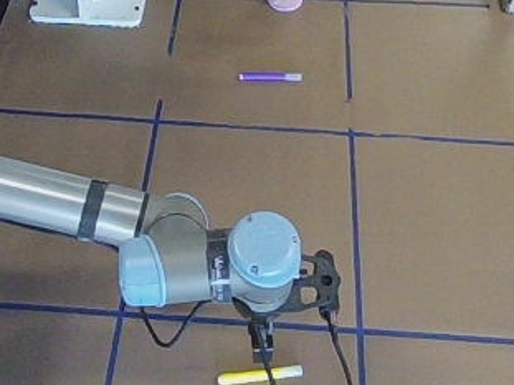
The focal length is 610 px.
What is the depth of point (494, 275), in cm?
106.3
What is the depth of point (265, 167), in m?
1.190
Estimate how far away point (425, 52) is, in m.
1.368
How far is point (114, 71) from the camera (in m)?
1.334
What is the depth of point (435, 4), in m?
1.458
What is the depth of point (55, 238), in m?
1.104
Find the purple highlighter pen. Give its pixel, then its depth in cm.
(243, 76), 131.9 cm
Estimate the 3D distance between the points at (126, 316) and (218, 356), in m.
0.170
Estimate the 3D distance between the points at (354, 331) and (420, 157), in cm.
38.5
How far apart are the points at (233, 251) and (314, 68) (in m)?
0.783
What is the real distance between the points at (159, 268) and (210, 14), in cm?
92.0
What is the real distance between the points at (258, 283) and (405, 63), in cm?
86.2
